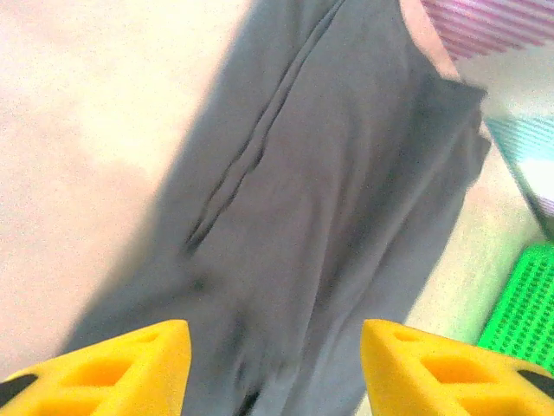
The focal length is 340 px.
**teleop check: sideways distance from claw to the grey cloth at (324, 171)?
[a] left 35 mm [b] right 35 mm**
[b]

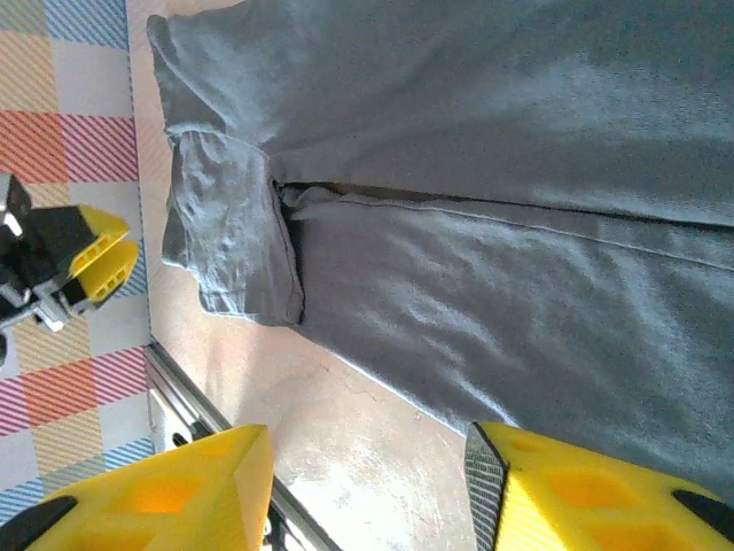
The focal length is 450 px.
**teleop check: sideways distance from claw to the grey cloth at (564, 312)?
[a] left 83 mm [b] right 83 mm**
[b]

